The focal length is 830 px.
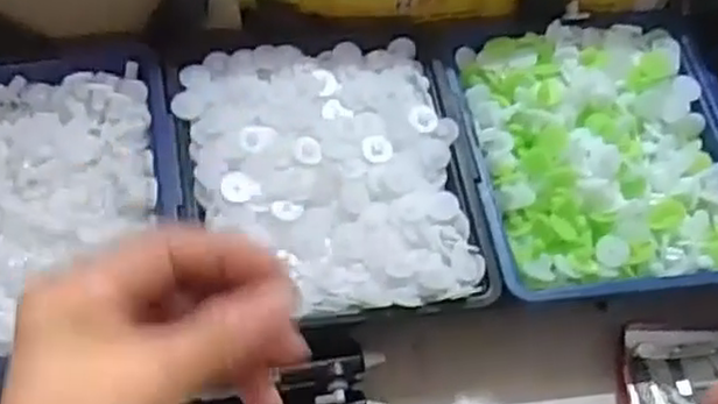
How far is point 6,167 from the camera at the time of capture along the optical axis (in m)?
0.39

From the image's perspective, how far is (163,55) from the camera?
1.404ft

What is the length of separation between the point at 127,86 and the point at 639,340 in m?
0.30

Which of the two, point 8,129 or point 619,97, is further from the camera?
point 619,97

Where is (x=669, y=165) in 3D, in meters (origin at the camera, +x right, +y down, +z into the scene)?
(0.163, -0.019, 0.440)

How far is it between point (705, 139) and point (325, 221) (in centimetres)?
21.5

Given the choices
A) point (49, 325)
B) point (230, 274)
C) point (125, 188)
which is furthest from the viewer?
point (125, 188)

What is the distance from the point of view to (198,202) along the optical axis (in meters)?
0.39

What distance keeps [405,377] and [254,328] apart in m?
0.17

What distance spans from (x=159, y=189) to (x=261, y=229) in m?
0.05

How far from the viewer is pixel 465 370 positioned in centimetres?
43.2

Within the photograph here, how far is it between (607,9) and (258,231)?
9.52 inches

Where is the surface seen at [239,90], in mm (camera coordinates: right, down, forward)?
(-61, -58, 424)

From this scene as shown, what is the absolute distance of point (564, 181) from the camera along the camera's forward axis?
413 millimetres

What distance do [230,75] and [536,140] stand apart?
0.532ft

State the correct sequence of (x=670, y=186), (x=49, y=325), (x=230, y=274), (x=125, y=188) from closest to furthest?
(x=49, y=325)
(x=230, y=274)
(x=125, y=188)
(x=670, y=186)

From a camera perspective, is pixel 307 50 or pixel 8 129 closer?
pixel 8 129

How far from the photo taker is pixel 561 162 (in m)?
0.42

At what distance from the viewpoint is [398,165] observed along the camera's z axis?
41.2 cm

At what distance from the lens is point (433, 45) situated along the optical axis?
45.2 centimetres

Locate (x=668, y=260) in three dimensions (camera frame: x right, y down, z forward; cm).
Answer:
(15.0, 2.8, 40.8)

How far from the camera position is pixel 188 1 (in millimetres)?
415
